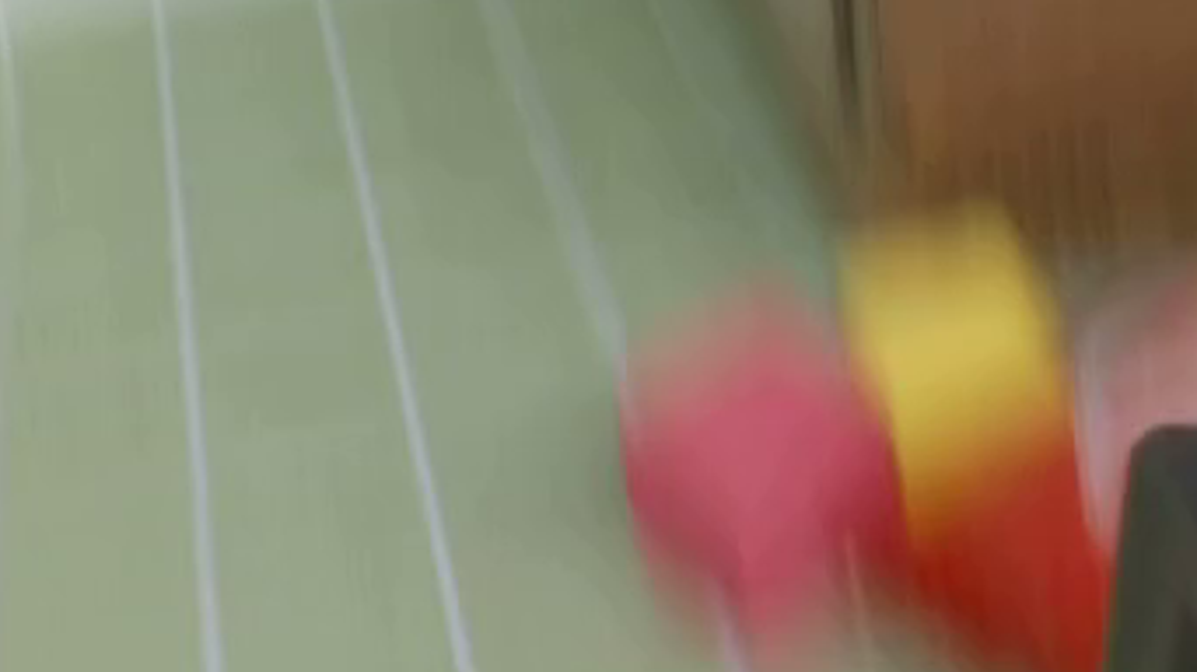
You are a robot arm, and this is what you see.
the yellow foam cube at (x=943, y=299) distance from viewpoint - 430 millimeters
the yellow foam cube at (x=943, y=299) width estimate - 39 millimeters
